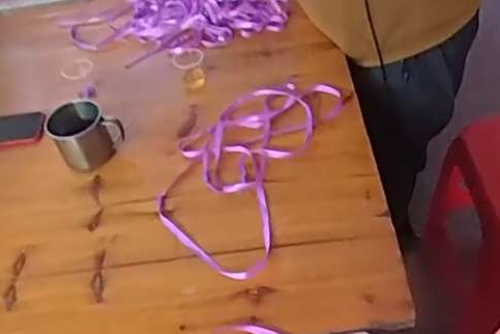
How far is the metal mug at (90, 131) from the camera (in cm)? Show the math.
Edge pixels: (65, 103), (105, 163)
Real span ≈ 11.1 cm
Span in the image = √((105 - 65)² + (163 - 103)²) = 72 px
Focal length ≈ 630 px
Depth = focal length × real span / span in the image = 630 × 11.1 / 72 = 97.1 cm
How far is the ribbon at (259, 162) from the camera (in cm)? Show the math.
Edge pixels: (322, 84), (229, 278)
Real span ≈ 31.7 cm
Span in the image = √((322 - 229)² + (278 - 84)²) = 215 px
Depth = focal length × real span / span in the image = 630 × 31.7 / 215 = 92.9 cm
